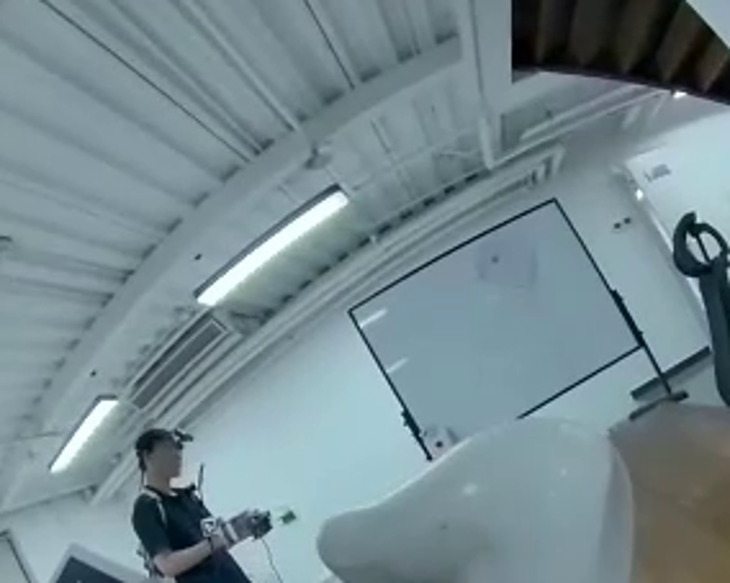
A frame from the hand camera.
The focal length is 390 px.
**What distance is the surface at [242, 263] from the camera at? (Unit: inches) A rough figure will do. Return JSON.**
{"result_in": 107}

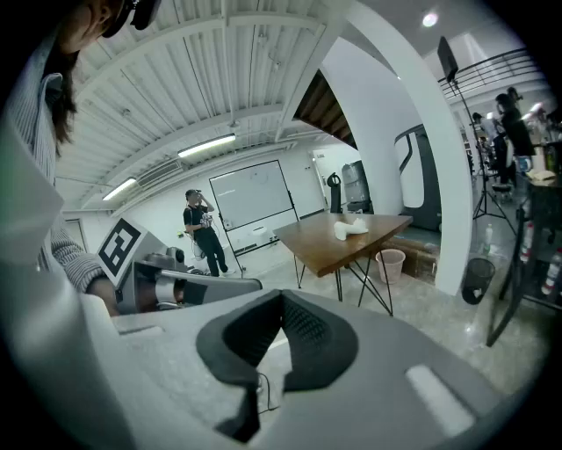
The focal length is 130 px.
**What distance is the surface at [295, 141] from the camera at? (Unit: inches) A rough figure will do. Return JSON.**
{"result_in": 135}

